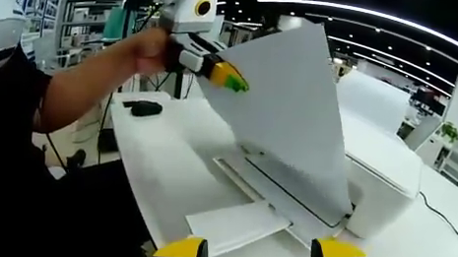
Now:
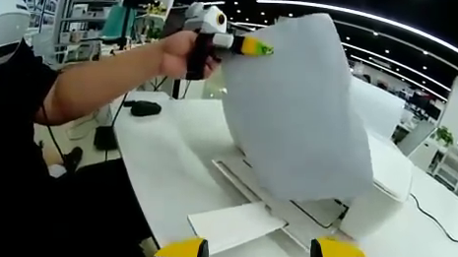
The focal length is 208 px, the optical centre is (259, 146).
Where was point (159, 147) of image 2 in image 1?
[159, 146]
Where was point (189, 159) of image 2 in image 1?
[190, 157]
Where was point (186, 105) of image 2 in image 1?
[187, 105]
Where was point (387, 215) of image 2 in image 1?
[396, 212]
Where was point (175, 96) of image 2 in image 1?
[177, 96]
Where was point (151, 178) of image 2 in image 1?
[150, 178]
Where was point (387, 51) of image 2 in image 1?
[390, 48]
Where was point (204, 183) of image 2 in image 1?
[205, 182]
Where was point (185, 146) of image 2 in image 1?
[186, 145]
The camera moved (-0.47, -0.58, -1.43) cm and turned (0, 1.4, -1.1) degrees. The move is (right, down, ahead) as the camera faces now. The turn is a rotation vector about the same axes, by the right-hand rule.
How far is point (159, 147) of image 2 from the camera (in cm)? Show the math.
Match in image 1: (159, 146)
Lens distortion: too large to triangulate
Depth by eye ≈ 43.6 cm
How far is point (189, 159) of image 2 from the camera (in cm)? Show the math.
Match in image 1: (190, 157)
Lens distortion: small
Without the rotation = (190, 157) rotated by (0, -1.4, 1.1) degrees = (184, 156)
Shift in x = 184 - 189 = -5 px, too small to triangulate
Depth by eye ≈ 43.2 cm
